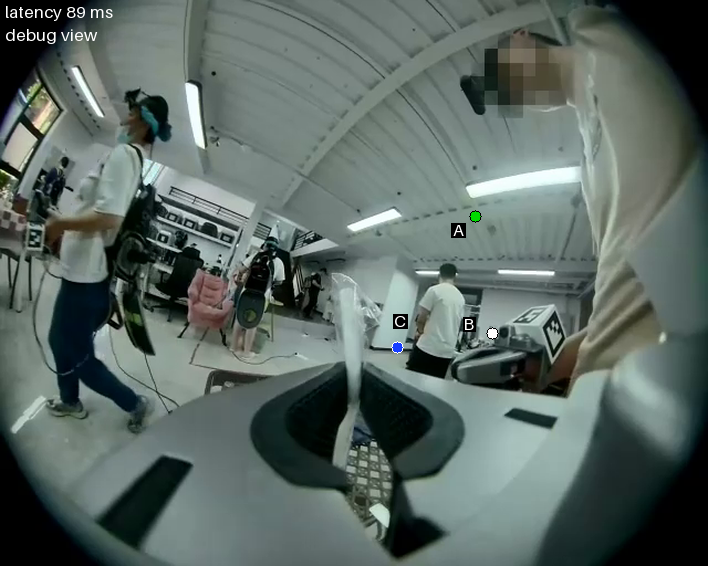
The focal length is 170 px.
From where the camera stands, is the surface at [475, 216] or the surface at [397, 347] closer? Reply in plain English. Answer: I'd say the surface at [475, 216].
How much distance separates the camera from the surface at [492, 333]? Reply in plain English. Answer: I'd say 13.8 feet.
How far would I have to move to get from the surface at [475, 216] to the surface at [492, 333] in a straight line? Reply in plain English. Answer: Around 13.6 feet, point to point.
